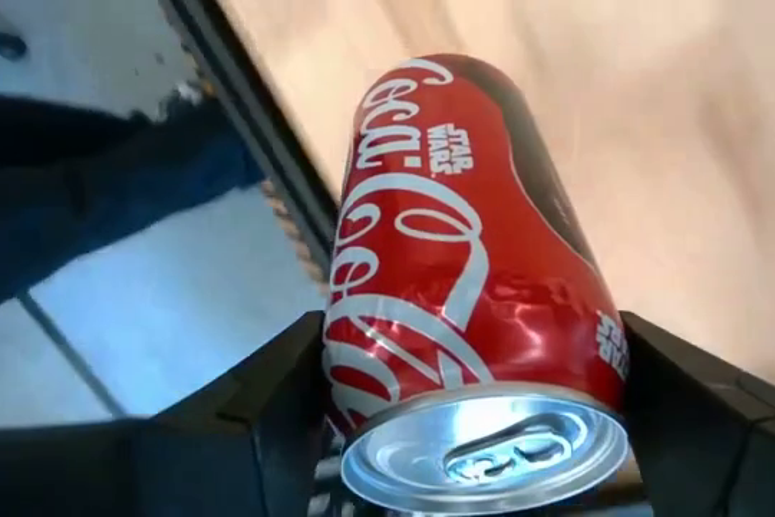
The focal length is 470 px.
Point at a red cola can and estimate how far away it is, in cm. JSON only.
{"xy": [477, 359], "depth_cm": 7.0}
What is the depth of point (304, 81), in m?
0.233
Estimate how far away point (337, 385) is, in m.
0.078
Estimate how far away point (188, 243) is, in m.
1.308
